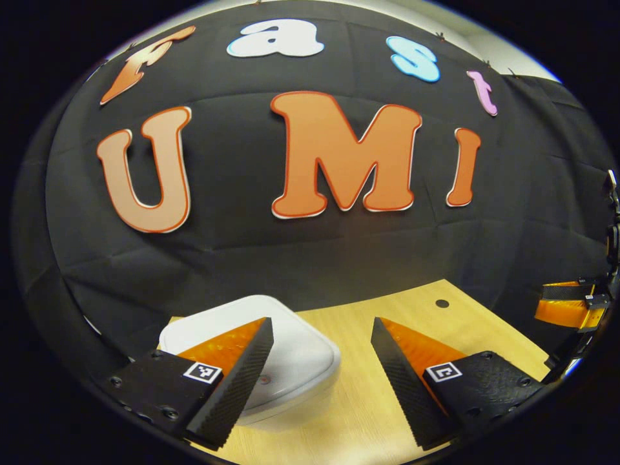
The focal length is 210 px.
Not the pixel distance, the real one: how far is the spot at pixel [328, 353] from the spot at pixel [434, 301]?
1) 14 inches 2) 24 inches
2) 24 inches
Please identify which of the spot at pixel [259, 185] and the spot at pixel [408, 246] is nearest the camera.
1) the spot at pixel [259, 185] 2) the spot at pixel [408, 246]
1) the spot at pixel [259, 185]
dist the spot at pixel [408, 246] to the spot at pixel [217, 374]?
1) 9 inches 2) 40 inches 3) 15 inches 4) 24 inches
4) 24 inches
Measure how far the spot at pixel [331, 372] and the spot at pixel [259, 185] are from each other.
1) 8 inches 2) 5 inches 3) 15 inches
3) 15 inches
What distance is the spot at pixel [336, 138] from the camera at?
1) 15 inches 2) 9 inches
1) 15 inches
Tell me the distance between the camera and the spot at pixel [331, 372].
1) 7 inches 2) 12 inches
1) 7 inches
Which lies at a shorter distance from the camera: the spot at pixel [328, 353] or the spot at pixel [434, 301]?
1) the spot at pixel [328, 353] 2) the spot at pixel [434, 301]
1) the spot at pixel [328, 353]
